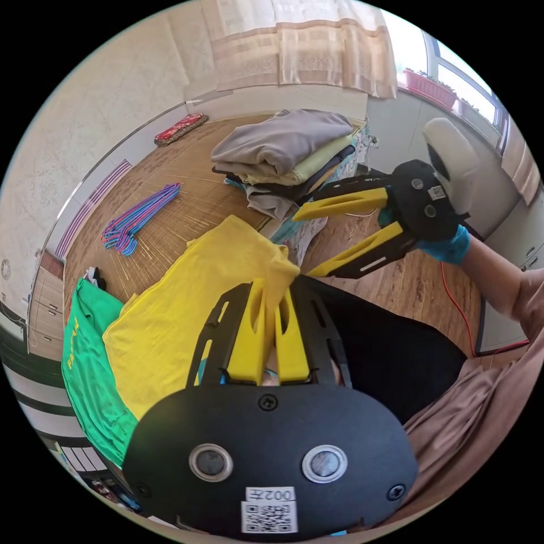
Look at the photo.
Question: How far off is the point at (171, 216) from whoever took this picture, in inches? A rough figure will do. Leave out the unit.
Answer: 18

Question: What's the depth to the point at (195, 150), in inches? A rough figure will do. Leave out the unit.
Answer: 29

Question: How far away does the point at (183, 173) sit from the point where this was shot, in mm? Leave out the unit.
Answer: 607

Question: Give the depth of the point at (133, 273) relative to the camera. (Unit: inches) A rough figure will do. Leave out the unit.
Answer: 15

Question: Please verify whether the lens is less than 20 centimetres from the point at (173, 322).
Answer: no

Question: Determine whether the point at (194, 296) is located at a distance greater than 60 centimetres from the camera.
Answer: no

